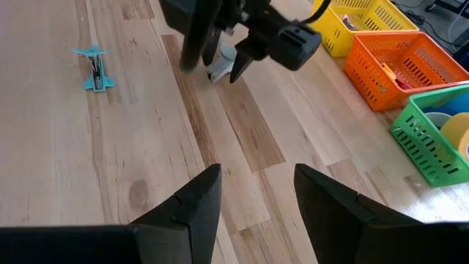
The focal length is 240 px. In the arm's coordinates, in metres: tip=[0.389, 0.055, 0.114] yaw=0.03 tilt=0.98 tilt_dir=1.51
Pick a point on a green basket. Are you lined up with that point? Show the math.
Green basket: at (438, 160)
Going straight down, the gripper lands at: (231, 232)
Error right in the image ~ 0.235 m
Error up in the image ~ 0.081 m
Image right, in the arm's axes = (cos(yaw), sin(yaw)) = (cos(0.03), sin(0.03)) = (1.000, 0.030)
Image up, in the arm's axes = (-sin(yaw), cos(yaw)) = (-0.030, 1.000)
Move = error right * image right + error up * image up = 0.235 * (1.000, 0.030) + 0.081 * (-0.030, 1.000) = (0.233, 0.088) m
Goal = tip + move = (0.389, 0.055) + (0.233, 0.088) = (0.622, 0.143) m
Length of the move = sqrt(0.233**2 + 0.088**2) = 0.249 m
Lined up (within 0.02 m)? 0.249 >= 0.02, so no
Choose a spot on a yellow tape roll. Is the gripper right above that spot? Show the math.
Yellow tape roll: at (455, 128)
Going straight down, the gripper lands at: (231, 232)
Error right in the image ~ 0.233 m
Error up in the image ~ 0.102 m
Image right, in the arm's axes = (cos(yaw), sin(yaw)) = (cos(0.03), sin(0.03)) = (1.000, 0.030)
Image up, in the arm's axes = (-sin(yaw), cos(yaw)) = (-0.030, 1.000)
Move = error right * image right + error up * image up = 0.233 * (1.000, 0.030) + 0.102 * (-0.030, 1.000) = (0.230, 0.109) m
Goal = tip + move = (0.389, 0.055) + (0.230, 0.109) = (0.619, 0.164) m
Length of the move = sqrt(0.230**2 + 0.109**2) = 0.255 m
Lined up (within 0.02 m)? 0.255 >= 0.02, so no
